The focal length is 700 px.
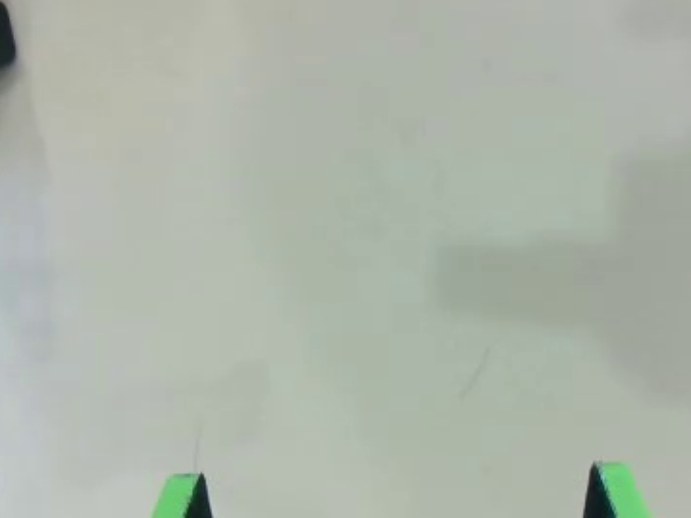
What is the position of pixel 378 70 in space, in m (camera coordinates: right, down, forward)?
(0.014, -0.083, 0.301)

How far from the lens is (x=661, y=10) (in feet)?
0.83

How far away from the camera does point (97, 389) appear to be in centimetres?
40.3

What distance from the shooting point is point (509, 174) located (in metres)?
0.29

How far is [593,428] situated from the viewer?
299 millimetres

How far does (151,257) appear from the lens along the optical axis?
0.37 metres

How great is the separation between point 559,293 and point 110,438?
0.28 m

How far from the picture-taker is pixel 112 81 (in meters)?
0.35

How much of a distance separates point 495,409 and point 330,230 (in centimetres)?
11.3

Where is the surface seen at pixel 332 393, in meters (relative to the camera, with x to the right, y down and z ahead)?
(-0.007, 0.067, 0.344)

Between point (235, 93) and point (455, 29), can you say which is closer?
point (455, 29)

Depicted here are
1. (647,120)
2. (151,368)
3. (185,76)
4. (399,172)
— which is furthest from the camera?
(151,368)

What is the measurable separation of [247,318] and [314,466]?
8.6 centimetres

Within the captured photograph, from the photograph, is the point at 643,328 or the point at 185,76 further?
the point at 185,76

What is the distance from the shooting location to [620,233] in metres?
0.28

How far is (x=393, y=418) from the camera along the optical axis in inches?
13.15

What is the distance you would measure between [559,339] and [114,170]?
0.799ft

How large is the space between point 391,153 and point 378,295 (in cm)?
6.6

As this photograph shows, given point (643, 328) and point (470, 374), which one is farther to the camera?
point (470, 374)

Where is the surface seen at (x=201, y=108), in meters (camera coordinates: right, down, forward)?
(-0.072, -0.074, 0.337)

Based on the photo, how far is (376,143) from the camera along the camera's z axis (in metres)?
0.31

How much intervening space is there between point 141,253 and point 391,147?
0.15 meters

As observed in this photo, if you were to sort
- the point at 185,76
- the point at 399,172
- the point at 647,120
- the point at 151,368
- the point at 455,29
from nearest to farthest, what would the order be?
the point at 647,120 < the point at 455,29 < the point at 399,172 < the point at 185,76 < the point at 151,368
